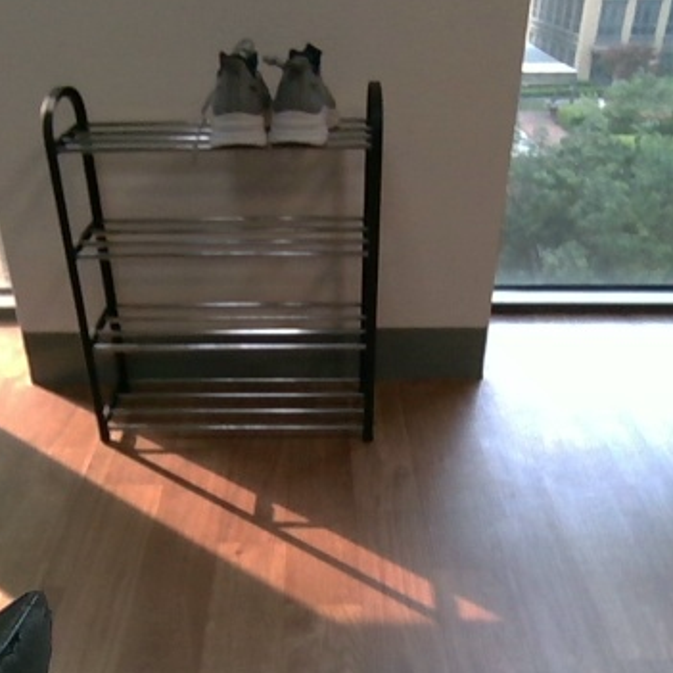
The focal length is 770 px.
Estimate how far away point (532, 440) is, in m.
1.273
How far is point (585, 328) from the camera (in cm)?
166.4
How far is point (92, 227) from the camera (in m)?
1.232
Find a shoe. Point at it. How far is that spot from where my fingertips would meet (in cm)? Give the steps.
Where the fingertips would meet: pixel (366, 619), depth ≈ 10.0 cm
Shoe: pixel (303, 108), depth ≈ 101.5 cm
Forward = object depth - fingertip depth = 101.5 - 10.0 = 91.5 cm
Right of the fingertips ≈ -1.2 cm
Down from the fingertips ≈ -47.6 cm
Distance = √(forward² + right² + down²) = √(91.5² + (-1.2)² + (-47.6)²) = 103.1 cm
